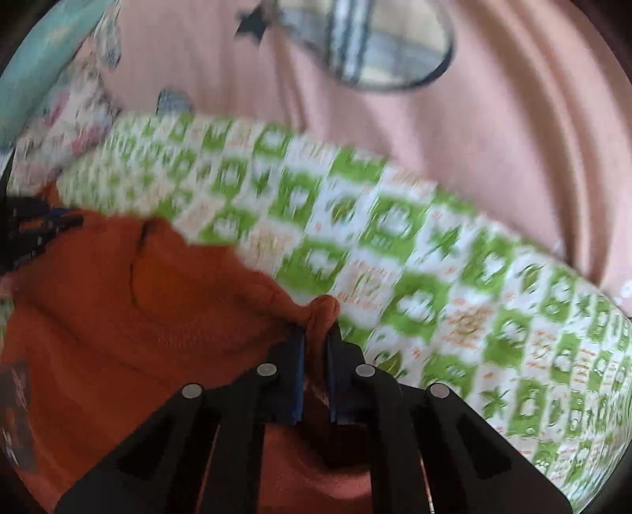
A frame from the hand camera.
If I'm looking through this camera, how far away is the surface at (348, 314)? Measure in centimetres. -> 16.1
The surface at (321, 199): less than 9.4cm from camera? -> no
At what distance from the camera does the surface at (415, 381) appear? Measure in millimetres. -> 129
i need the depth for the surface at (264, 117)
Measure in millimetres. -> 219
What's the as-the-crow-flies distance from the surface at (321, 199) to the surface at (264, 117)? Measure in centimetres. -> 12.0
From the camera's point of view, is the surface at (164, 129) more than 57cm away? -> no
